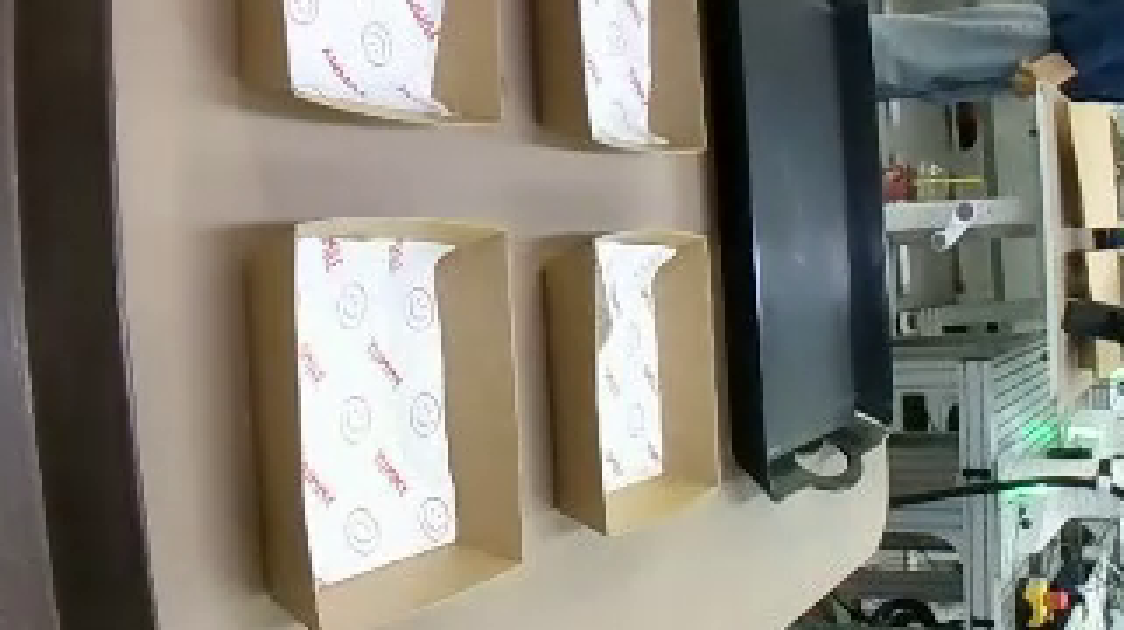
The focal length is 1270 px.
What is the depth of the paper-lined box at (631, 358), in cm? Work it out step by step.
Physical span: about 15.4 cm
Edges: (625, 232), (641, 522)
Span in pixels = sqrt((641 - 625)^2 + (522 - 232)^2) = 290 px
Depth = focal length * physical span / span in pixels = 1270 * 15.4 / 290 = 67.4 cm
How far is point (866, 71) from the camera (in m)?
1.00
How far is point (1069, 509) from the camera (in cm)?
276.2
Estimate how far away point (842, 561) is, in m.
1.03
